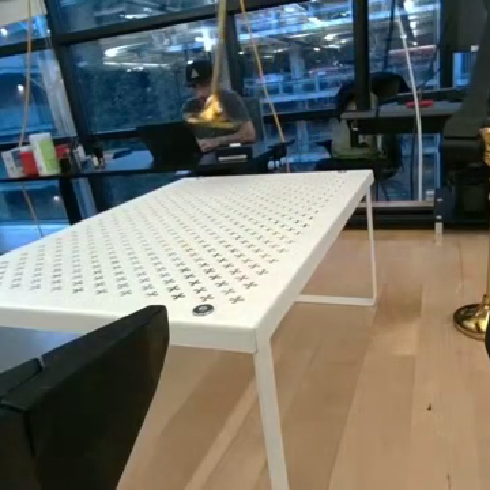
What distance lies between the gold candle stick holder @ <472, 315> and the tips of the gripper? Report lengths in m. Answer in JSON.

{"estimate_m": 0.393}

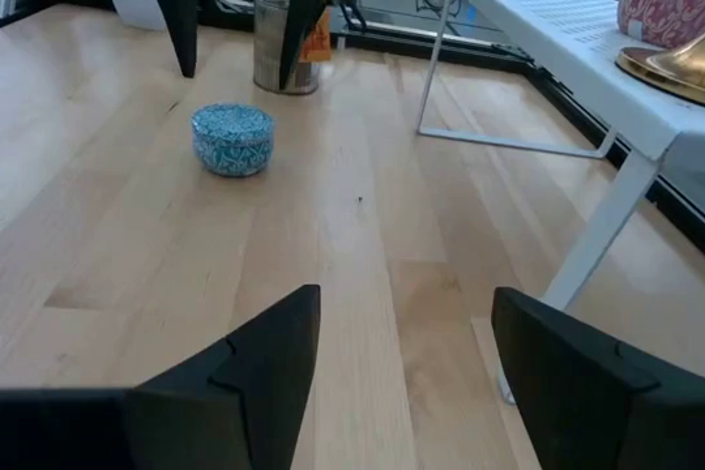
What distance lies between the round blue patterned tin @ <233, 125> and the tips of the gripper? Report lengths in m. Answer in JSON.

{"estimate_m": 0.258}

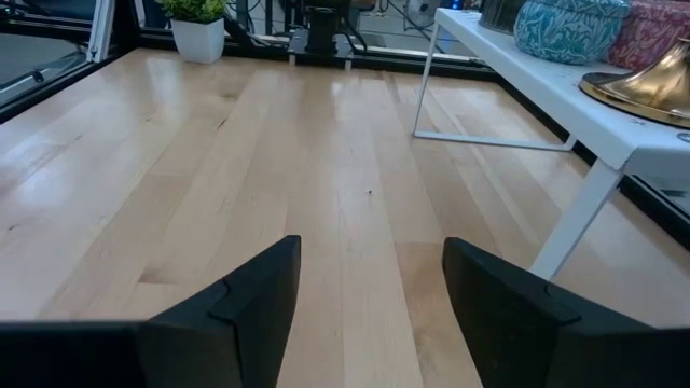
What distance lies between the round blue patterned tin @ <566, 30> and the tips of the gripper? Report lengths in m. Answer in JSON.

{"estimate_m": 0.203}

